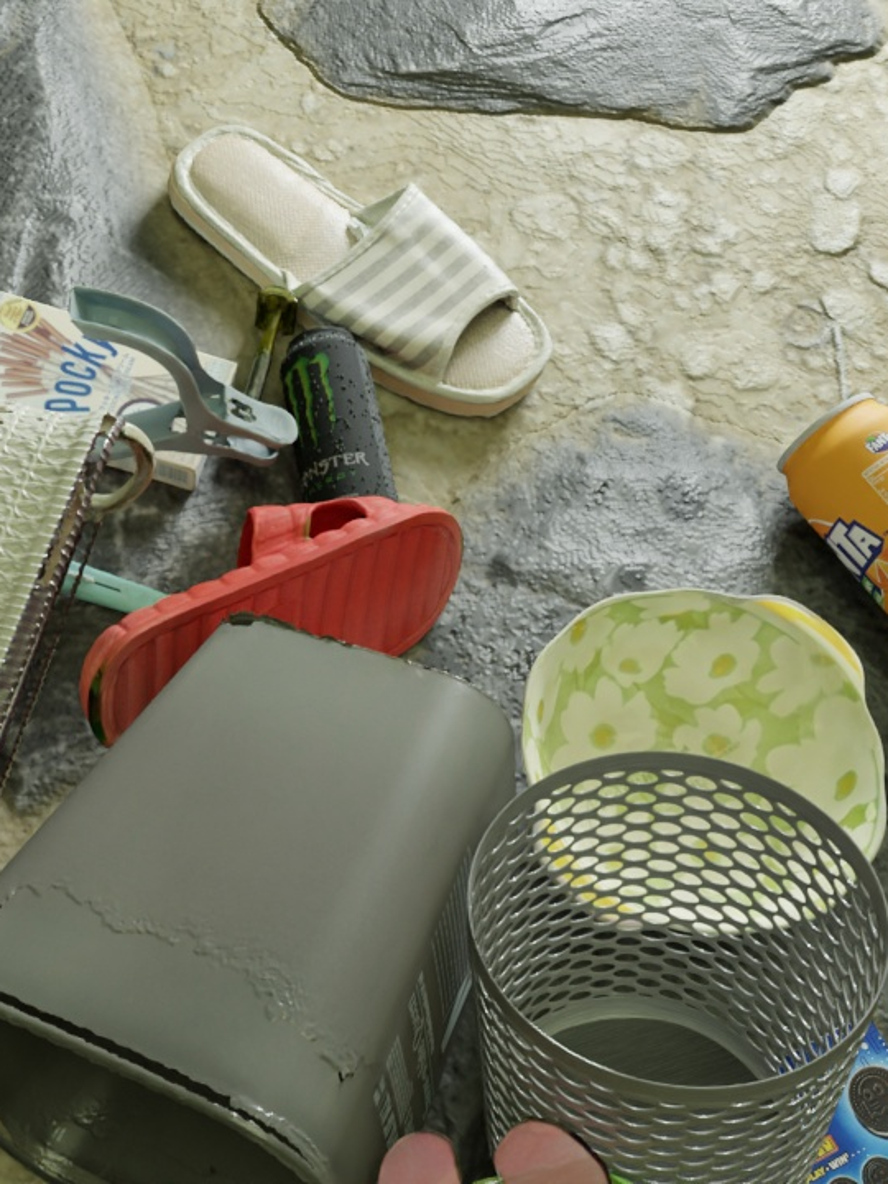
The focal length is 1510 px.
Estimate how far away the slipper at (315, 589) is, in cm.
77.2
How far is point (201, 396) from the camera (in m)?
0.807
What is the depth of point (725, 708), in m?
0.755
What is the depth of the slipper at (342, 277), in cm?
93.2
